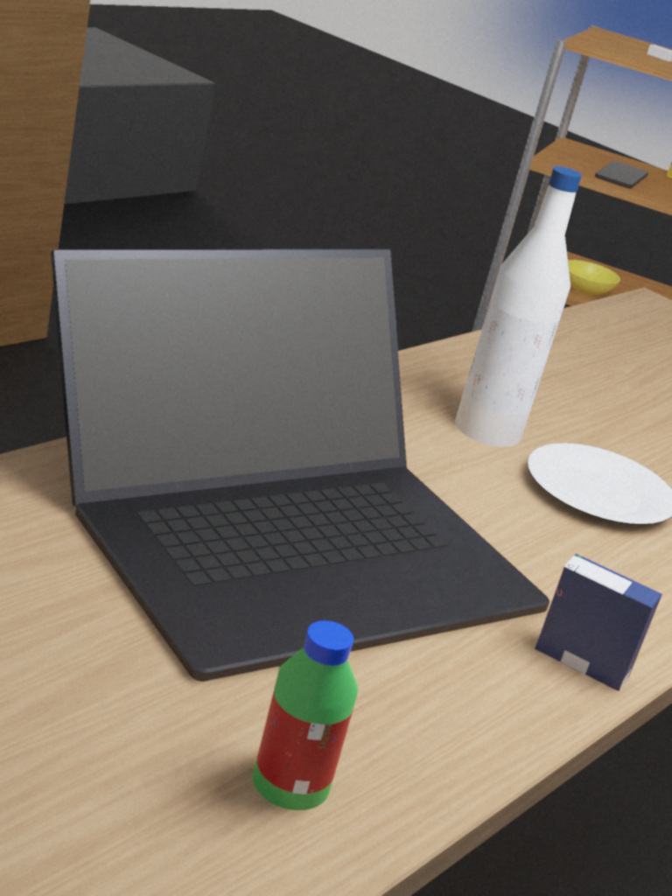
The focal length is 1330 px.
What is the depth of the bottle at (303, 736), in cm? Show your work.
True span ≈ 13.3 cm
Opposite edges: (285, 807), (333, 622)
Span in the image = √((333 − 285)² + (807 − 622)²) = 191 px
Distance = focal length × true span ÷ span in the image = 1330 × 13.3 ÷ 191 = 92.6 cm
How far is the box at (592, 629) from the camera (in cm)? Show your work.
True span ≈ 9.0 cm
Opposite edges: (574, 668), (619, 573)
Span in the image = √((619 − 574)² + (668 − 573)²) = 105 px
Distance = focal length × true span ÷ span in the image = 1330 × 9.0 ÷ 105 = 114.0 cm
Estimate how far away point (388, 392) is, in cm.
133.1
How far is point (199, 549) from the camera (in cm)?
112.4
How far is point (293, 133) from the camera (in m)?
4.99
